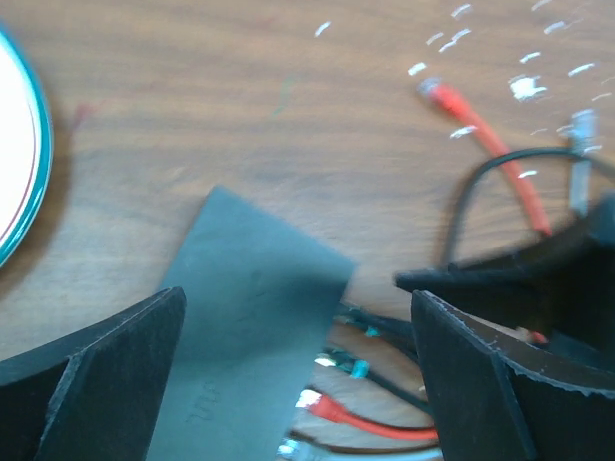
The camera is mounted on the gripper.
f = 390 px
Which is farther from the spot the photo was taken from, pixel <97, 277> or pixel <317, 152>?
Pixel <317, 152>.
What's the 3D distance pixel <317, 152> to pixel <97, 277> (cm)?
~16.0 cm.
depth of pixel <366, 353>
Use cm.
~26.3 cm.
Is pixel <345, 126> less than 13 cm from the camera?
No.
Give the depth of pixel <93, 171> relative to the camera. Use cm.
~22.9 cm.
